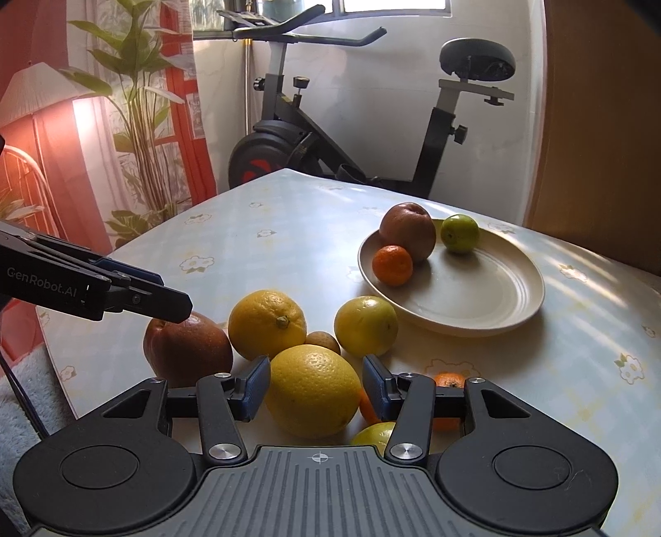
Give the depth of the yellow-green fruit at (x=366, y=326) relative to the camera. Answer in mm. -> 211
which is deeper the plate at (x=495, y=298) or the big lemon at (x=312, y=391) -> plate
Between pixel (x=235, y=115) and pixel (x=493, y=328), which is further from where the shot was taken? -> pixel (x=235, y=115)
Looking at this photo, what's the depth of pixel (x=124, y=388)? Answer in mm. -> 215
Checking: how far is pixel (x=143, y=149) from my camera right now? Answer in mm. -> 660
